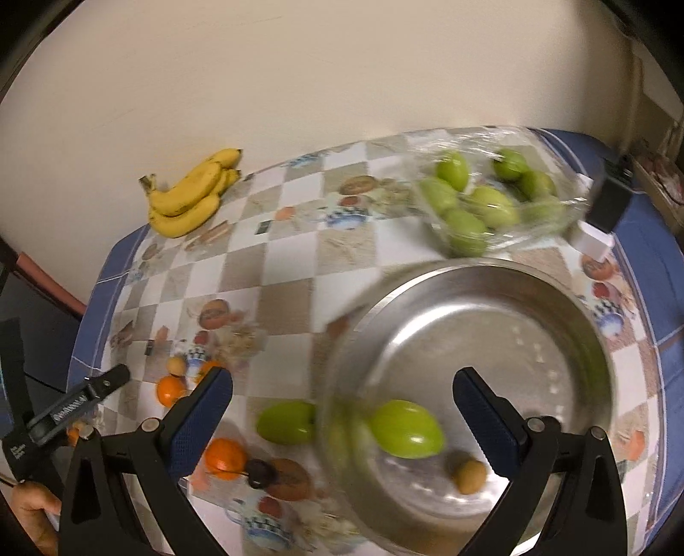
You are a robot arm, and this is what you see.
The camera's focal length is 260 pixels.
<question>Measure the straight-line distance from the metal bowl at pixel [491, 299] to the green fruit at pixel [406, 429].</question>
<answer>Roughly 12.8 cm</answer>
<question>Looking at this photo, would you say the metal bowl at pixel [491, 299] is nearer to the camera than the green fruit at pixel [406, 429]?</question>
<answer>Nope</answer>
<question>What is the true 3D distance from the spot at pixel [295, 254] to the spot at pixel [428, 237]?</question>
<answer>Roughly 14.9 cm</answer>
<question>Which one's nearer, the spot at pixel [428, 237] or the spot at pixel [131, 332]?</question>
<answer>The spot at pixel [428, 237]</answer>
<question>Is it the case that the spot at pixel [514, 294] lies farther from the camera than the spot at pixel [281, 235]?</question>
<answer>Nope</answer>
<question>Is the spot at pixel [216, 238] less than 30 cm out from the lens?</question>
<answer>Nope</answer>
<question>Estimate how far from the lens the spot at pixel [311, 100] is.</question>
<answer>Roughly 32.6 cm</answer>
